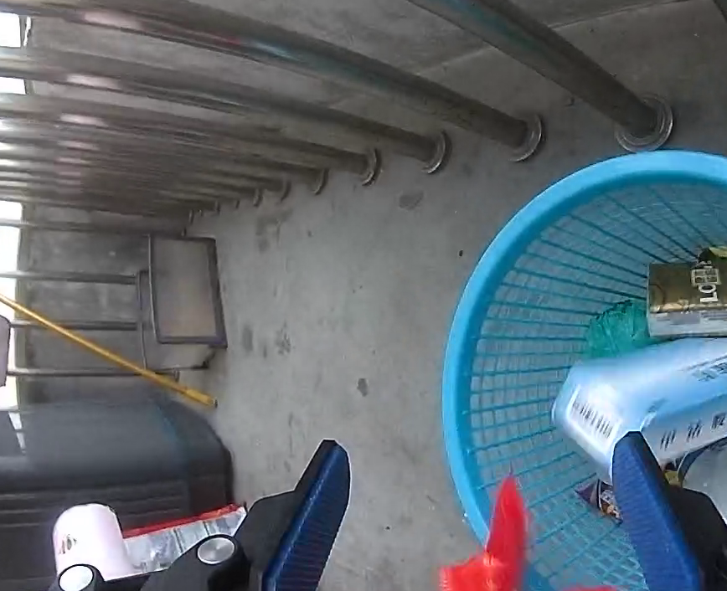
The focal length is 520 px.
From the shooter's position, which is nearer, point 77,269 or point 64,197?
point 64,197

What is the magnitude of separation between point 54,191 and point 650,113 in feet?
4.39

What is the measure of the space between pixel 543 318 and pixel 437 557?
44.3 cm

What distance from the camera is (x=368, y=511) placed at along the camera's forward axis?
28.76 inches

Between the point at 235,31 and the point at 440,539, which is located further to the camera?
the point at 440,539

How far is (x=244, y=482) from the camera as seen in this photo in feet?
3.84

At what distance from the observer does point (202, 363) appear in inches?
54.30

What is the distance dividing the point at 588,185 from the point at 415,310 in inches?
17.68

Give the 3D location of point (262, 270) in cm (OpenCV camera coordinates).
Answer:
(-21.5, -5.2, 107.4)

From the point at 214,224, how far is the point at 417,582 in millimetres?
1067

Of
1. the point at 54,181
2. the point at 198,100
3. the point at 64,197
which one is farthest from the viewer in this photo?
the point at 64,197

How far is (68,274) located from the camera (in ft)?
4.79

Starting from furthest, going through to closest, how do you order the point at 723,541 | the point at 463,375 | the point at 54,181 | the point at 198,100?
the point at 54,181, the point at 198,100, the point at 463,375, the point at 723,541

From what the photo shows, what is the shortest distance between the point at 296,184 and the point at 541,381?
0.74 metres

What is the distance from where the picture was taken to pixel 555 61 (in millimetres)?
307

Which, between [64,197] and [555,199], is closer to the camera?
[555,199]

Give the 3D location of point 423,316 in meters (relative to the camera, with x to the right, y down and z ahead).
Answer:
(0.075, 0.027, 0.639)

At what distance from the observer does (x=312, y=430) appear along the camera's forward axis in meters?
0.88

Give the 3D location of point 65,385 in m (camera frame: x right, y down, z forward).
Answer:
(-1.001, 0.272, 1.474)

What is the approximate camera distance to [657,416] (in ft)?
0.64

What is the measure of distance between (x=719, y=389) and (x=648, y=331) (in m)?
0.09

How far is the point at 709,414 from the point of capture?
196 mm

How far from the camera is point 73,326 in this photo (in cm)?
148.5
